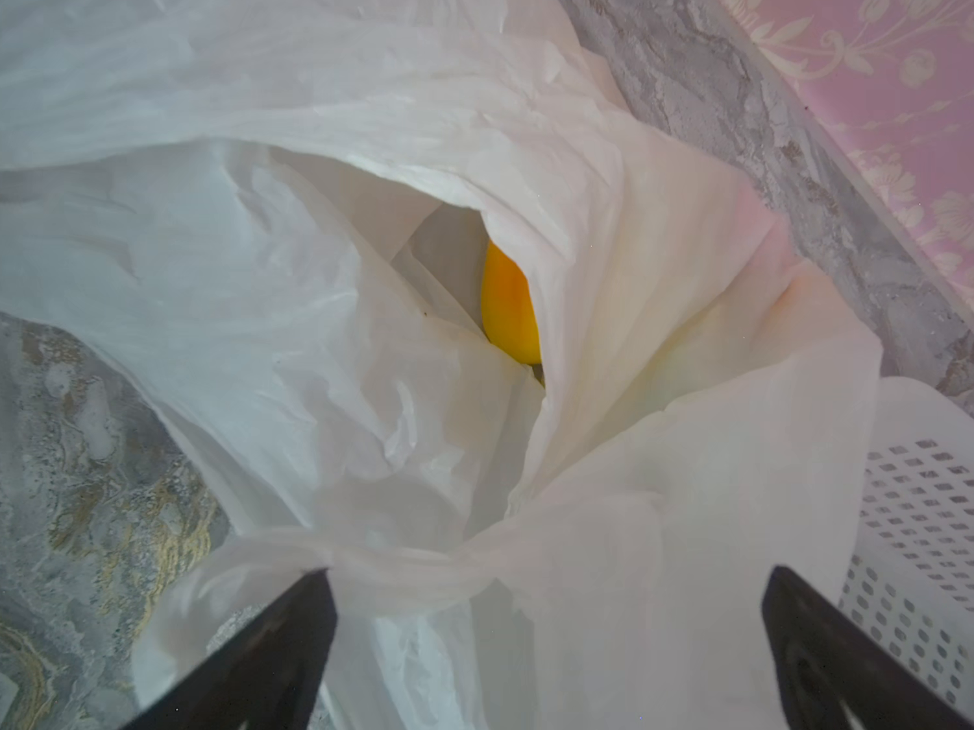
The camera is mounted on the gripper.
Which side of the image has the plastic bag located at (x=224, y=258) in it, left or right? Return JSON.
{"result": "left"}

If the image were flipped top to bottom before planning, on which side, left or right, would the plastic bag located at (x=224, y=258) appear? Return JSON.
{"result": "left"}

